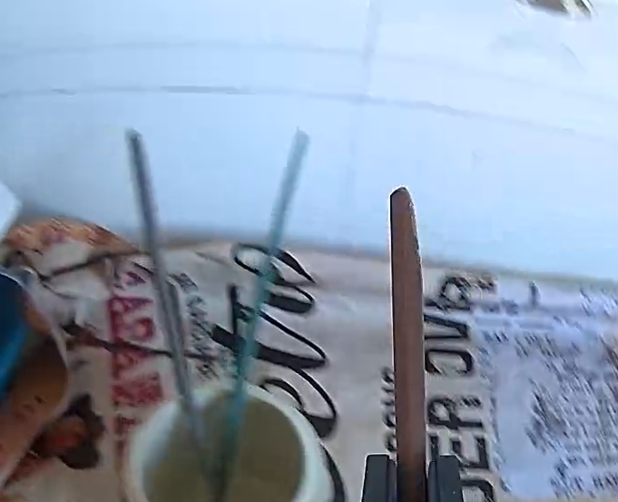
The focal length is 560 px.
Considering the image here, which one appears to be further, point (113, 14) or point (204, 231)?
point (204, 231)

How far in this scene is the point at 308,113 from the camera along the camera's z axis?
34.7 cm

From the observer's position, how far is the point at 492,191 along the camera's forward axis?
1.223 feet

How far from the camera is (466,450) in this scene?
34.2 centimetres

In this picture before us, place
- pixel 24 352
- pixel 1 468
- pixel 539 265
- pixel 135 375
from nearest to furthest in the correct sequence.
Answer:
pixel 1 468
pixel 24 352
pixel 135 375
pixel 539 265

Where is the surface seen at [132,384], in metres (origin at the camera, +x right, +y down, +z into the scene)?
(-0.126, 0.089, 0.372)

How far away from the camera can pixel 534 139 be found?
34.4 cm

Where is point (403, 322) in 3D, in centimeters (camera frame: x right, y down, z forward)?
(2.1, 1.6, 12.5)

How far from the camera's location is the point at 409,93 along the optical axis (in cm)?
33.3

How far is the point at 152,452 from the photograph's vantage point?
0.799 feet

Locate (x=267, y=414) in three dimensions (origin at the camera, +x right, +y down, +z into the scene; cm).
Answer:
(-2.1, 7.7, 25.8)

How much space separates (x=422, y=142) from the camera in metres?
0.355

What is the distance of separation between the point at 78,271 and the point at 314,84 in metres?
0.210

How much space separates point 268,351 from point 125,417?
4.47 inches

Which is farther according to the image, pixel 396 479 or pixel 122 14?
pixel 122 14

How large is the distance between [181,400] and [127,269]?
0.499 feet

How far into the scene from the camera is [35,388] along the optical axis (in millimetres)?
333

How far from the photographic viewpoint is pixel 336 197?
38.6cm

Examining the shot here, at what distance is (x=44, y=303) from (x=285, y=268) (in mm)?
163

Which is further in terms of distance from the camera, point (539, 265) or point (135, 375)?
point (539, 265)

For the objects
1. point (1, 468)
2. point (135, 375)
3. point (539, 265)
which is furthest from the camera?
point (539, 265)

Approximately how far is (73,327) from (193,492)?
0.199 meters

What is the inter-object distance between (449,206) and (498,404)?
14.6cm
